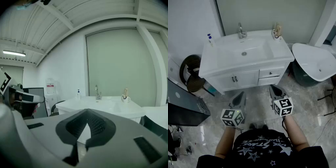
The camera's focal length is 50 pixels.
Distance of the spot at <55, 64> from camera < 40 inches? (Y/N)
=> N
How far is the spot at <48, 47> located from the spot at <100, 54>?
=> The segment joining the spot at <48, 47> and the spot at <100, 54> has a length of 86.7 inches.
Give me the depth of the cup near <127, 98>.
=> In this image, the depth of the cup near <127, 98> is roughly 19.6 inches.
distance from camera to the spot at <80, 100>?
=> In camera coordinates, the spot at <80, 100> has a depth of 34.3 inches.
From this vantage point, how far off is the spot at <48, 47>?
=> The range from the camera to the spot at <48, 47> is 64.9 inches.
Find which of the spot at <115, 93> and the spot at <42, 79> lies farther from the camera.
=> Given the spot at <115, 93> and the spot at <42, 79>, the farther one from the lens is the spot at <42, 79>.
What's the z-distance of the spot at <89, 62> from the camera?
=> The estimated depth of the spot at <89, 62> from the camera is 43.8 inches.
